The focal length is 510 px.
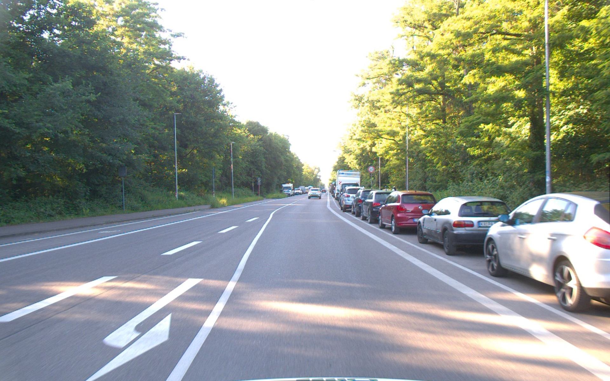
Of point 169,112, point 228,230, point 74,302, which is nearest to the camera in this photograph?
point 74,302

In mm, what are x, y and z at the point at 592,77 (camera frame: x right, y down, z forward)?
(9999, -3700, 18188)

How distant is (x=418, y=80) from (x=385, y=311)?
31.1m

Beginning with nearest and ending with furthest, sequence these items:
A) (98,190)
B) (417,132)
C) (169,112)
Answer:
(98,190)
(417,132)
(169,112)

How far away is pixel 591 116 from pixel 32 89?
86.7ft

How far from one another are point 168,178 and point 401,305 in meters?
52.2

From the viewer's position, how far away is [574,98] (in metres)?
21.1

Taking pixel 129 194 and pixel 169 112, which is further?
pixel 169 112

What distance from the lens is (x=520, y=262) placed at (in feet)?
26.9

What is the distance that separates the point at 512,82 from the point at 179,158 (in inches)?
1719

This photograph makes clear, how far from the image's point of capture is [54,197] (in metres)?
29.0

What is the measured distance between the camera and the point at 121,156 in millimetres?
31069

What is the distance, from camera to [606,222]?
6.34 m

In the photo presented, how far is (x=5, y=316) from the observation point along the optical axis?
6.18 metres

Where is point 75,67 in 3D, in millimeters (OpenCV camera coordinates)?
(-13529, -6604, 29534)

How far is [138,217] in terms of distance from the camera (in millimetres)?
30584

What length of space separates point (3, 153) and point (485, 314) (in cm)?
2502

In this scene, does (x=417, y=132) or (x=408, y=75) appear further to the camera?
(x=417, y=132)

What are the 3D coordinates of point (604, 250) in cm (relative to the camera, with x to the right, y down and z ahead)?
(355, 73, 617)

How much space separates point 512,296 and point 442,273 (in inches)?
79.4

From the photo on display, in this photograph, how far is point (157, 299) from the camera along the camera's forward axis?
7.06m

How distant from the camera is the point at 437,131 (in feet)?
127

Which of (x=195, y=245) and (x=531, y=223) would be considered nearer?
(x=531, y=223)
